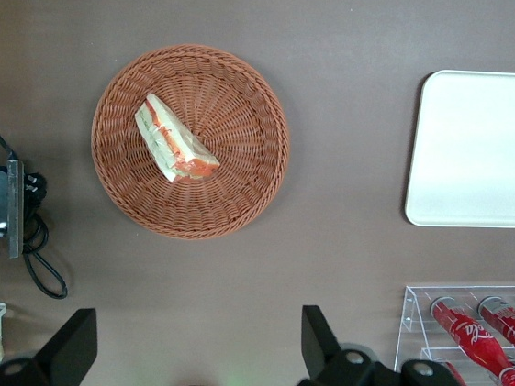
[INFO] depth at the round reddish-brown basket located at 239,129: 56.7 centimeters
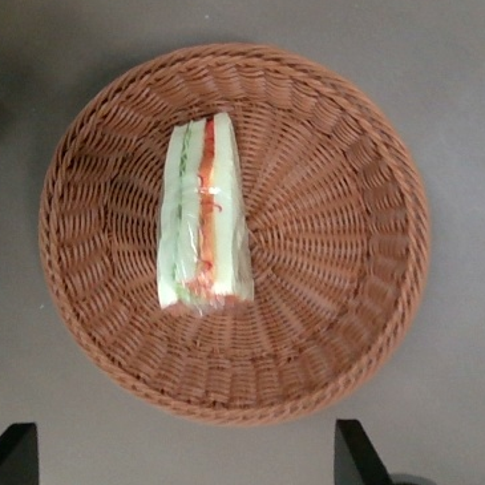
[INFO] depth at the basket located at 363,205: 41.6 centimeters
